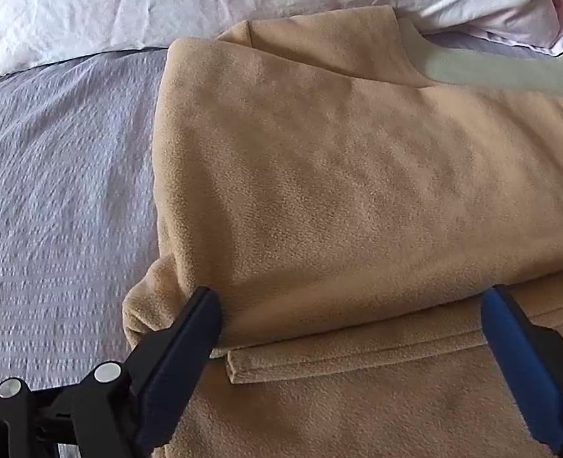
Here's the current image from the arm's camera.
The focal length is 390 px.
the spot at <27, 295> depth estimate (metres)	0.139
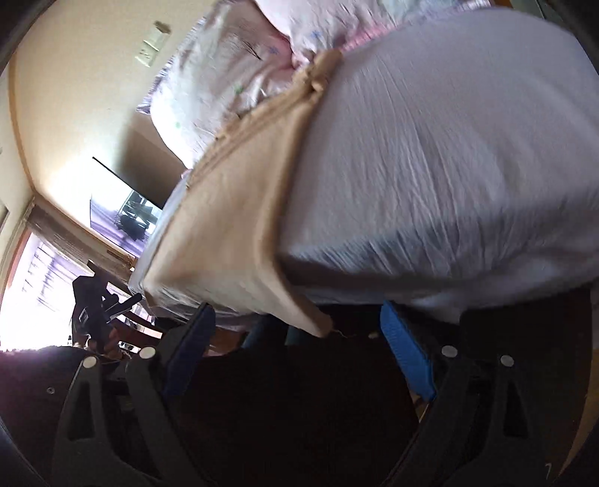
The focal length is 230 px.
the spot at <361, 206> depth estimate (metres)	0.107
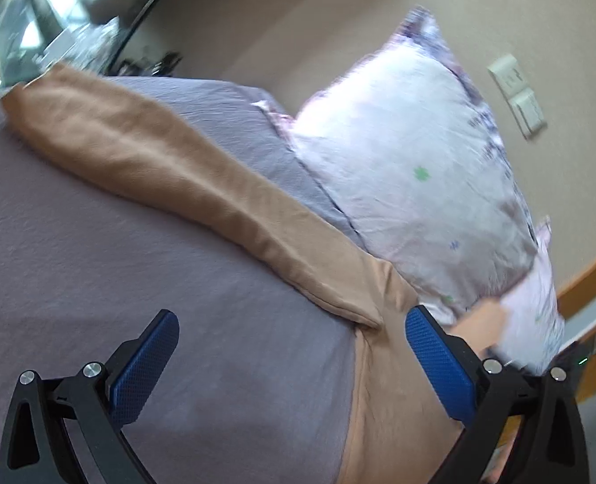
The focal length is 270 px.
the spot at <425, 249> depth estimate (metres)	0.404
